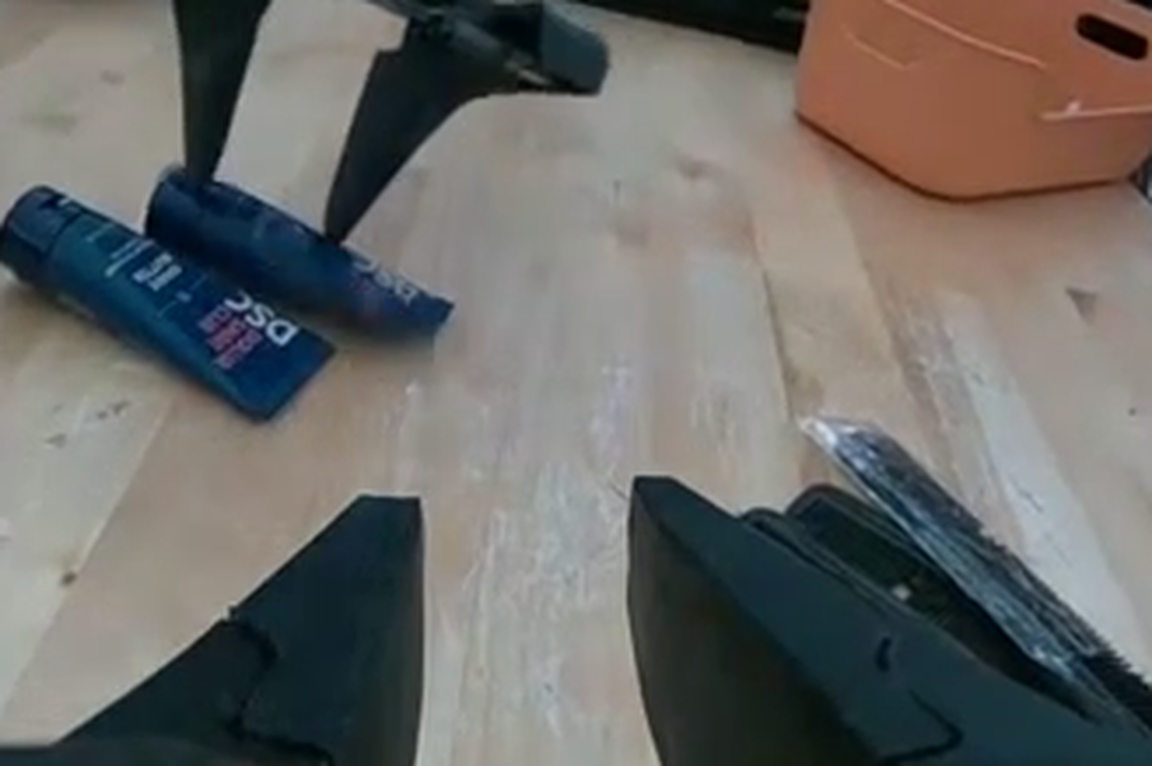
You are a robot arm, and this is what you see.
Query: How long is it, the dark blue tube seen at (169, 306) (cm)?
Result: 10.2
